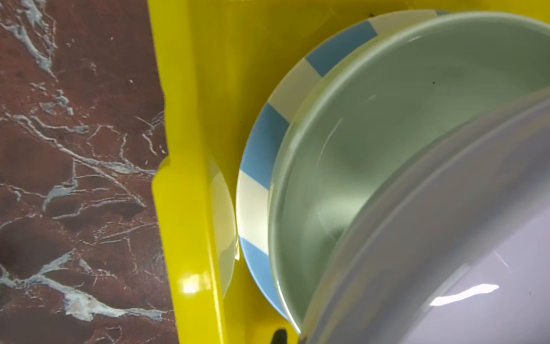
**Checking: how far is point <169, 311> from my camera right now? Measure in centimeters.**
The camera's distance to point <169, 311> comes out to 26.2 cm.

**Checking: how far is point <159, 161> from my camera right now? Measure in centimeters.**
The camera's distance to point <159, 161> comes out to 22.6 cm.

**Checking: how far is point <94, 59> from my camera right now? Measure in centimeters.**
The camera's distance to point <94, 59> comes out to 20.4 cm.

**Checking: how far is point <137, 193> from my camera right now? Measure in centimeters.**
The camera's distance to point <137, 193> comes out to 23.2 cm.

